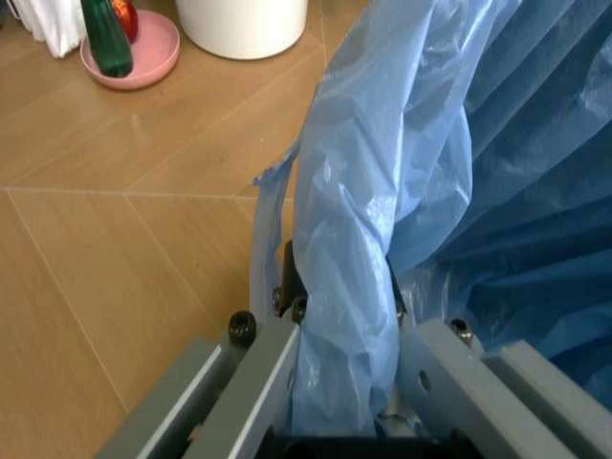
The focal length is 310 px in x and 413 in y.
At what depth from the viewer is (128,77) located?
0.637m

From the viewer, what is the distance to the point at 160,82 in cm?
67.5

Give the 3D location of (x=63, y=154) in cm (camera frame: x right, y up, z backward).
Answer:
(-44.0, 10.7, -56.1)

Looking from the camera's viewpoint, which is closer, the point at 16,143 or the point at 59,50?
the point at 16,143

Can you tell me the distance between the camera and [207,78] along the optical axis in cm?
69.5

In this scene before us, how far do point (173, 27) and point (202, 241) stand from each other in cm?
45.0

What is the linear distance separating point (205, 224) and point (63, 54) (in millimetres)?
465

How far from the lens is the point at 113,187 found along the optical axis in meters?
0.541

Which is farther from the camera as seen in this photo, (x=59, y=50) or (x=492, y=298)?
(x=59, y=50)

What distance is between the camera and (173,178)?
564mm

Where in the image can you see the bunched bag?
(354, 240)

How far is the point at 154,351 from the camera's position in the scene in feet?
1.410

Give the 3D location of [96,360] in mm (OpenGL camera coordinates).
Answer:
(-281, -130, -415)

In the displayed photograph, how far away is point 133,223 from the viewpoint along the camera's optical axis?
0.513 metres

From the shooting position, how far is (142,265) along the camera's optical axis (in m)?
0.483

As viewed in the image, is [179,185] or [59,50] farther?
[59,50]

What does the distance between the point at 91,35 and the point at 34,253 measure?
1.142ft

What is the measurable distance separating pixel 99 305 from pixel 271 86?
0.475 metres
